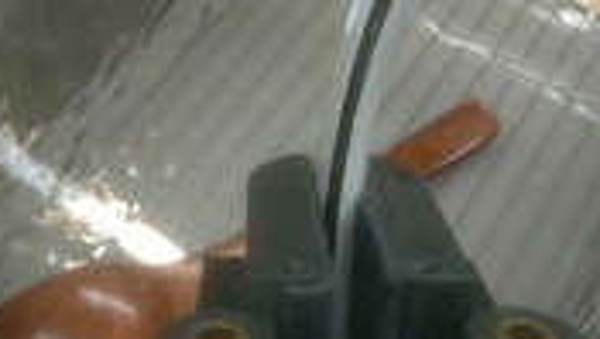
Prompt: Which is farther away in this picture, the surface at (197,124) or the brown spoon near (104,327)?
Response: surface at (197,124)

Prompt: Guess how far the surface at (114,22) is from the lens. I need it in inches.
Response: 9.1

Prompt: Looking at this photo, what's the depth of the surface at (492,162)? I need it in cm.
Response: 24.9

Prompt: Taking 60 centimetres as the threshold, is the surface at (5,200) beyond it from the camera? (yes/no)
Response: No.

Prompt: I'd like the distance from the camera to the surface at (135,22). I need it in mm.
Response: 240

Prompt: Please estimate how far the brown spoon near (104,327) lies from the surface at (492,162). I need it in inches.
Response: 5.3

